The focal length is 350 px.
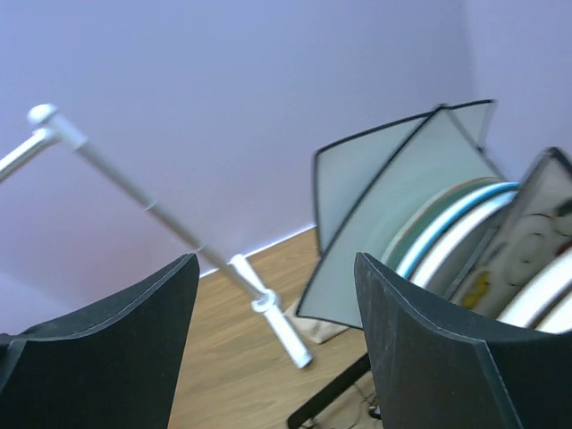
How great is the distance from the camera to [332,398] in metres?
0.58

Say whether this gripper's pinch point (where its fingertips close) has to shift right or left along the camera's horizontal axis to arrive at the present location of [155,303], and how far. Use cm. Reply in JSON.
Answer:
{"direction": "left", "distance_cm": 3.3}

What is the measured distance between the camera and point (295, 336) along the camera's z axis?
0.71 metres

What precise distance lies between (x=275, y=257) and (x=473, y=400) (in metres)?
0.85

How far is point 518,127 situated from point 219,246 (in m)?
0.71

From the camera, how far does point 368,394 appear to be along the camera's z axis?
0.57 meters

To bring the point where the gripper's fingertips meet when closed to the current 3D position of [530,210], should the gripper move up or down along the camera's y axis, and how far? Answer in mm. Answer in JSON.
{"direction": "up", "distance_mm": 24}

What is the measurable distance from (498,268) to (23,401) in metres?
0.27

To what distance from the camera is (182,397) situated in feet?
2.50

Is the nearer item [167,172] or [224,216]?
[167,172]

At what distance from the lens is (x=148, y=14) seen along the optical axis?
557 millimetres

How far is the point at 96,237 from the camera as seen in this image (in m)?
0.85

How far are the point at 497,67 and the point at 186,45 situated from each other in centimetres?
54.2

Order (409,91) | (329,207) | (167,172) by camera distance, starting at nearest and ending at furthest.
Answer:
(329,207) → (409,91) → (167,172)

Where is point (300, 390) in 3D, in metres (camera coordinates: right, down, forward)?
(0.023, 0.324, 0.652)

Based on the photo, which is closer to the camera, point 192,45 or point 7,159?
point 7,159

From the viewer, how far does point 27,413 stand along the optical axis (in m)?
0.06

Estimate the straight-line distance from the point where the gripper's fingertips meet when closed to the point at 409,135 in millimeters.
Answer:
188

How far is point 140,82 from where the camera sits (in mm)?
626

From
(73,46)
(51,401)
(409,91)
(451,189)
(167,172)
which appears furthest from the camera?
(167,172)

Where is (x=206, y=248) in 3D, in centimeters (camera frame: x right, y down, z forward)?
(-15.2, 6.0, 64.6)

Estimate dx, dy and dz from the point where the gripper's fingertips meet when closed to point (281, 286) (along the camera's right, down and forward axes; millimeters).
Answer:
(-11, 146, 683)

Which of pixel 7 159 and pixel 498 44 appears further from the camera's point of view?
pixel 498 44

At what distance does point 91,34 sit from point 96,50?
25mm

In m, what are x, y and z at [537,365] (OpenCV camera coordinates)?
(0.032, 0.019, 0.044)

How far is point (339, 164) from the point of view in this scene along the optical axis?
319 mm

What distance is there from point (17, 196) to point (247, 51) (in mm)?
585
